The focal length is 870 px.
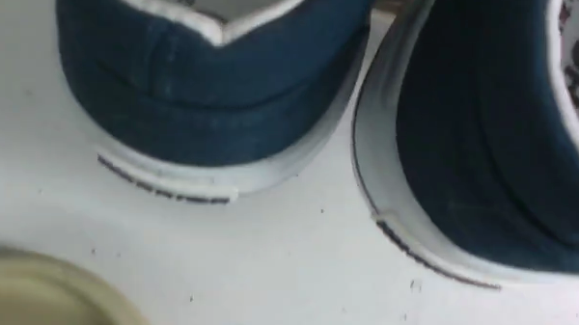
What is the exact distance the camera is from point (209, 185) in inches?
7.41

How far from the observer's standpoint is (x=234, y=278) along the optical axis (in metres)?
0.284

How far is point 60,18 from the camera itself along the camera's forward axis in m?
0.157

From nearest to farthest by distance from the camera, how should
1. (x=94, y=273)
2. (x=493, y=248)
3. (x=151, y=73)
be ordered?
1. (x=151, y=73)
2. (x=493, y=248)
3. (x=94, y=273)

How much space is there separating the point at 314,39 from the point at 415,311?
6.10 inches

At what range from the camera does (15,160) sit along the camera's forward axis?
0.938 ft

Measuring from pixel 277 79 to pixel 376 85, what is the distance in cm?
5.1

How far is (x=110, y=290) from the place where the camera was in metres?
0.259

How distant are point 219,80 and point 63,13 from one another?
31 millimetres

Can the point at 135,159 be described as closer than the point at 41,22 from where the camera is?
Yes

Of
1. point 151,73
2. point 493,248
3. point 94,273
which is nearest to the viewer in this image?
point 151,73

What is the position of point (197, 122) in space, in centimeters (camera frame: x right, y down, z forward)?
(-1.7, -0.7, 15.8)

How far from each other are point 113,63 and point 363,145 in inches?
2.97

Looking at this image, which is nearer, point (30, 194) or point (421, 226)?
point (421, 226)

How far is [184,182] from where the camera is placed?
7.37 inches

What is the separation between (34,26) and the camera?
0.297 metres

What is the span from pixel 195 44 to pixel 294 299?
0.158 meters

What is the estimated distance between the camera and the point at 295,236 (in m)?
0.289

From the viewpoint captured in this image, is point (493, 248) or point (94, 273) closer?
point (493, 248)

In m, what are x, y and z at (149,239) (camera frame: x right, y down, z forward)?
(-0.046, 0.025, 0.284)

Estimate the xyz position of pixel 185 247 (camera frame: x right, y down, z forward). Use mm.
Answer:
(-34, 28, 285)

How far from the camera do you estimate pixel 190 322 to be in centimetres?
27.9

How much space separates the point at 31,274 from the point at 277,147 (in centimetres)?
11.3
